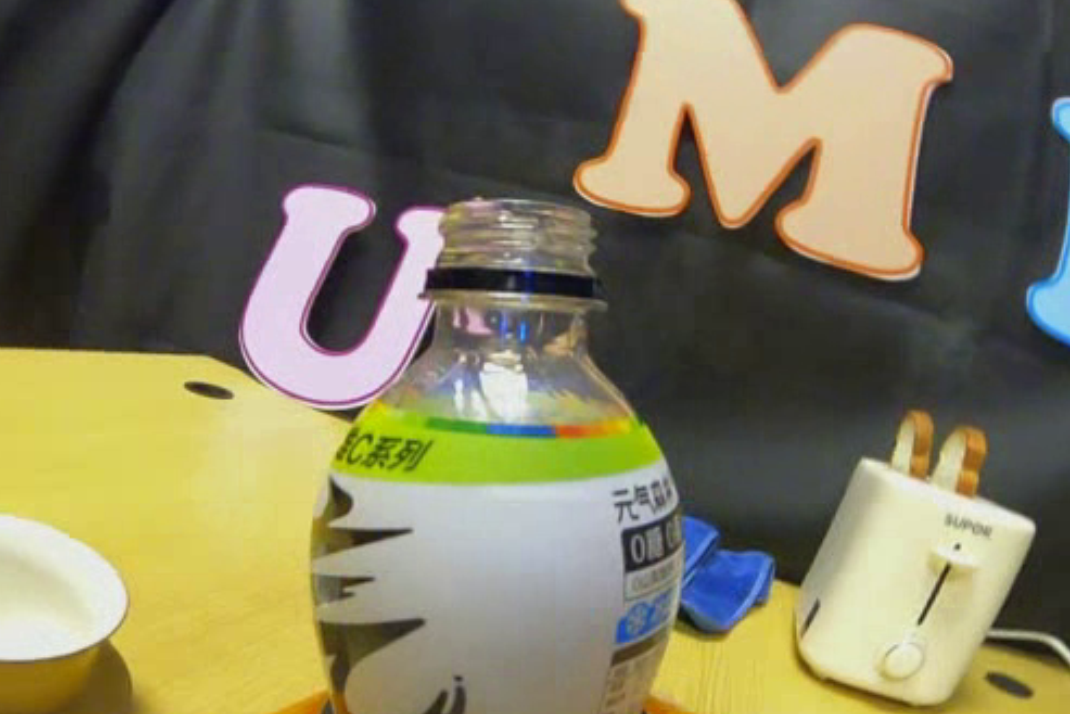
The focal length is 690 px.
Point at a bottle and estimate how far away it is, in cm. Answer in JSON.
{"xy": [500, 504], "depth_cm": 8.2}
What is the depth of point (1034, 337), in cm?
48.3
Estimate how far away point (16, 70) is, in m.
0.756
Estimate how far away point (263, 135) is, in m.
0.781
